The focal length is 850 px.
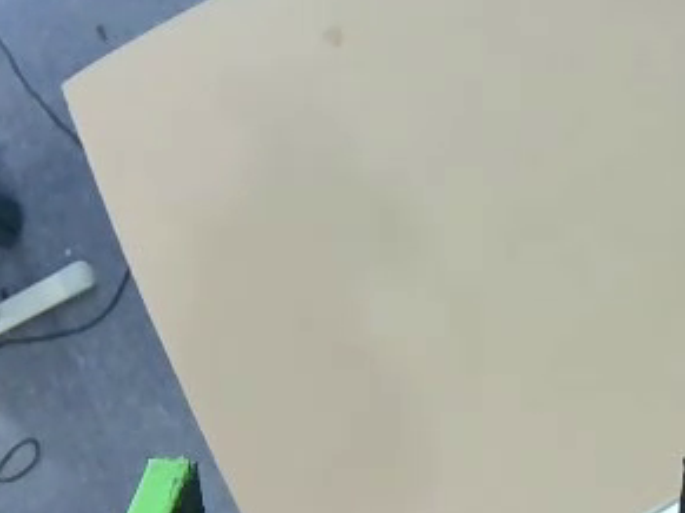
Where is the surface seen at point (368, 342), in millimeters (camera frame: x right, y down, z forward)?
(21, 71, 704)

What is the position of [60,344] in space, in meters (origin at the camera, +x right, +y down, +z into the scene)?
(-0.592, 0.183, 1.718)

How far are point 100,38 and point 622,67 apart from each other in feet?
4.70

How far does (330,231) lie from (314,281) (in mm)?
45

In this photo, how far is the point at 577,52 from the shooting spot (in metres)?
0.73

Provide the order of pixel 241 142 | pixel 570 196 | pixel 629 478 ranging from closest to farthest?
pixel 629 478, pixel 570 196, pixel 241 142

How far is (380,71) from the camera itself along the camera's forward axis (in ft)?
2.49

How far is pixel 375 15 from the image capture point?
773 millimetres

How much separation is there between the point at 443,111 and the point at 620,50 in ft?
0.56

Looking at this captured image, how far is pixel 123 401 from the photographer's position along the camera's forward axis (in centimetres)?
167.0

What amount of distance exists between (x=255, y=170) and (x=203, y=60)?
12.8 centimetres

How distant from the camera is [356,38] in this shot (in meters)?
0.77

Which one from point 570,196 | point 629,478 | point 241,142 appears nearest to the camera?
point 629,478

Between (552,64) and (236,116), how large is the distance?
0.29 meters

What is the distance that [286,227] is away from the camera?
0.74 meters

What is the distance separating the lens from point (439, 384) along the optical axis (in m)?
0.69

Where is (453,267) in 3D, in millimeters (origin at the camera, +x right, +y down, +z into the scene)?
(92, 9, 707)

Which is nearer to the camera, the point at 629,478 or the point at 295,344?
the point at 629,478

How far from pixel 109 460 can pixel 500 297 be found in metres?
1.19

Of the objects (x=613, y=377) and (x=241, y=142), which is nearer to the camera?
(x=613, y=377)

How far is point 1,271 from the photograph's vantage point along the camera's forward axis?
5.826 feet

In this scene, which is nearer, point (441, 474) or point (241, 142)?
point (441, 474)

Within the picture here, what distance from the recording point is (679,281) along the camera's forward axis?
67.1 centimetres
